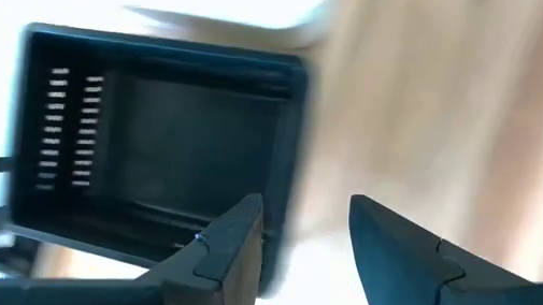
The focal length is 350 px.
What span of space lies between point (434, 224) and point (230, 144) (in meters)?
0.161

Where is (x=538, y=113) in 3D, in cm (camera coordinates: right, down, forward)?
(18.5, -2.7, 23.4)

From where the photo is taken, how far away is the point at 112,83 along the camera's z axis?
0.864 feet

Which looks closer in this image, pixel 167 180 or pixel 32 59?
pixel 32 59

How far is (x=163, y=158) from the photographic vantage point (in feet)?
0.878

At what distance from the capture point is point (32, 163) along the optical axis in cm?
21.2

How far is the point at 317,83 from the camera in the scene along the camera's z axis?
266mm

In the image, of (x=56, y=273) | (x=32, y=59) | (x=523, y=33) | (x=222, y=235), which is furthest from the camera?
(x=56, y=273)

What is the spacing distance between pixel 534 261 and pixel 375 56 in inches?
7.26

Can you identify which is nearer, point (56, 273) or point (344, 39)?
point (344, 39)

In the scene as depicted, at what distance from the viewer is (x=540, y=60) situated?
0.232m

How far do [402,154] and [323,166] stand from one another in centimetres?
5.9

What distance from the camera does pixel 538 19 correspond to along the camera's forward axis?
0.232 m

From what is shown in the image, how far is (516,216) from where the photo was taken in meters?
0.239

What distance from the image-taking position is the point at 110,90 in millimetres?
263

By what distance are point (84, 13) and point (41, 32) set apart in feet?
0.386

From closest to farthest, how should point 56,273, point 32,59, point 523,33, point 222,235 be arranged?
point 222,235
point 32,59
point 523,33
point 56,273

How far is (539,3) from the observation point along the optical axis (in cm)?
23.1

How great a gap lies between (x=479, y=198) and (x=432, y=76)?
0.093 m

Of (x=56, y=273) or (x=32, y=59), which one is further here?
(x=56, y=273)

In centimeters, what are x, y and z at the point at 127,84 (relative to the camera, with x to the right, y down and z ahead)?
(-10.8, -5.1, 26.4)

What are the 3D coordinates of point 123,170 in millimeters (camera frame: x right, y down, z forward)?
(-114, 14, 270)

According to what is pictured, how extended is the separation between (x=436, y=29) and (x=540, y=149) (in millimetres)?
111
